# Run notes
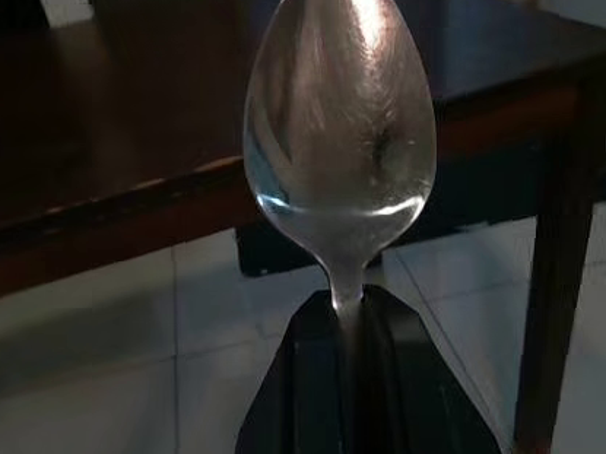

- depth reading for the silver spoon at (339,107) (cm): 11.2
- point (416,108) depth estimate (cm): 11.7
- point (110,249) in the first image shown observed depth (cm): 43.6
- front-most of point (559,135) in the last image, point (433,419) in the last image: point (433,419) in the last image
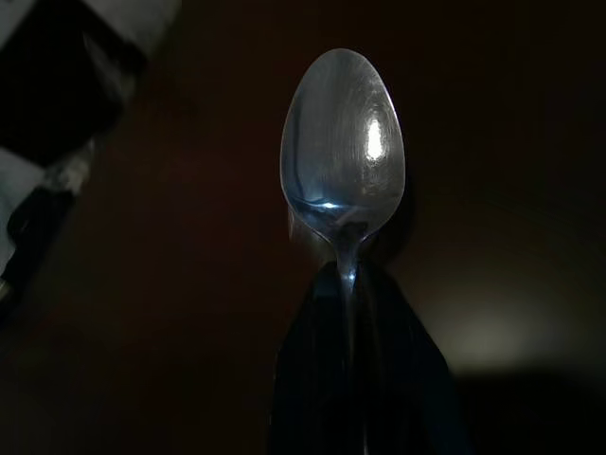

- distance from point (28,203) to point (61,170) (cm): 11.1
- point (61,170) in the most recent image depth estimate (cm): 94.8
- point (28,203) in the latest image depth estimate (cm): 92.8
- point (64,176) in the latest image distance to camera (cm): 93.2
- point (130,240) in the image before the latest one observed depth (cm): 43.5
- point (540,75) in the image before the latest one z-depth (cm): 48.2
